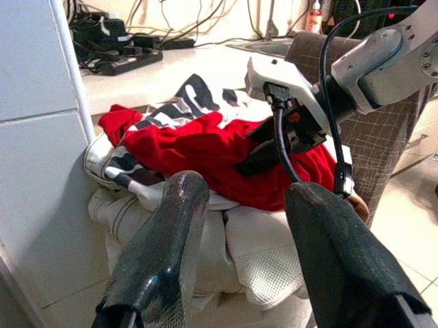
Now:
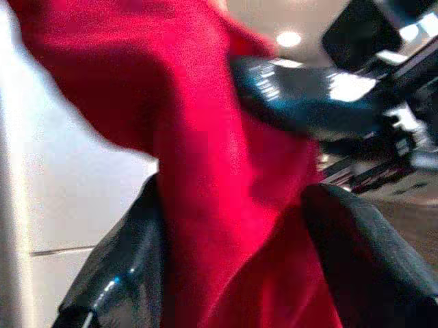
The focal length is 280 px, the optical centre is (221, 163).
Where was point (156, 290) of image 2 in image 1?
on the gripper
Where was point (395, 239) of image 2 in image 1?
on the gripper
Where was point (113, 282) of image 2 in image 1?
on the gripper
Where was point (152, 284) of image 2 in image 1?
on the gripper
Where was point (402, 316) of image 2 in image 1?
on the gripper
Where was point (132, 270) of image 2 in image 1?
on the gripper
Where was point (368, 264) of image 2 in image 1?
on the gripper
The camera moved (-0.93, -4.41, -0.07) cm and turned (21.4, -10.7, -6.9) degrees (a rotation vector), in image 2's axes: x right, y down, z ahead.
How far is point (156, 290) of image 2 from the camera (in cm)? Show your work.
Match in image 1: it moves with the camera, so can't triangulate
Depth ≈ 6.4 cm
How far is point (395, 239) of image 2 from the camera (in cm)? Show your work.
Match in image 1: it moves with the camera, so can't triangulate
Depth ≈ 6.4 cm
